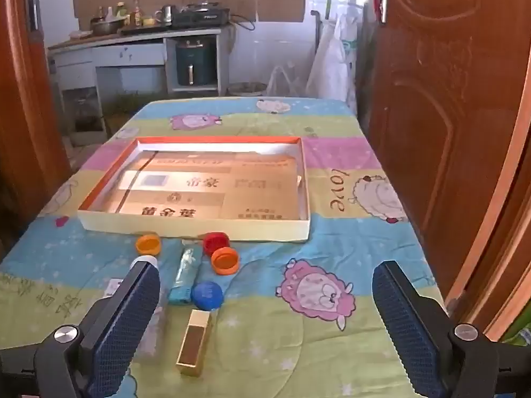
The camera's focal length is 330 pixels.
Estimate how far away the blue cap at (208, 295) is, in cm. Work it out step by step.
True span ≈ 3.2 cm
Opposite edges: (191, 293), (224, 298)
Span in the image = √((224 - 191)² + (298 - 293)²) = 33 px
Depth = focal length × true span / span in the image = 330 × 3.2 / 33 = 32.0 cm
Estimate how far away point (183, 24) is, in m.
1.704
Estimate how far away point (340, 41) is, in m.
1.516
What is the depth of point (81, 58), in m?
1.769
